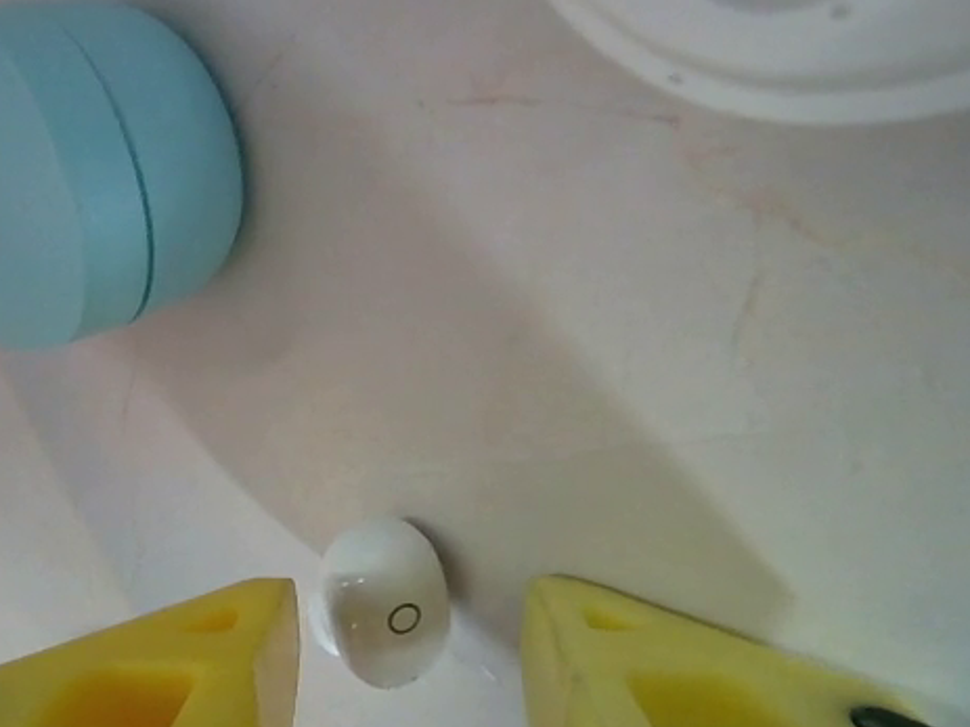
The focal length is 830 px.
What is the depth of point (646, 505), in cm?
7.7
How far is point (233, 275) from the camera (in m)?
0.113
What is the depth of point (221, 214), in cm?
9.7
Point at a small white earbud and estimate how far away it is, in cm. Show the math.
Pixel: (384, 604)
Edges: (329, 547), (436, 654)
Apparent size = √((436 − 329)² + (654 − 547)²) = 151 px
True size ≈ 1.8 cm
Distance from the camera = focal length × true size ÷ apparent size = 830 × 1.8 ÷ 151 = 9.9 cm
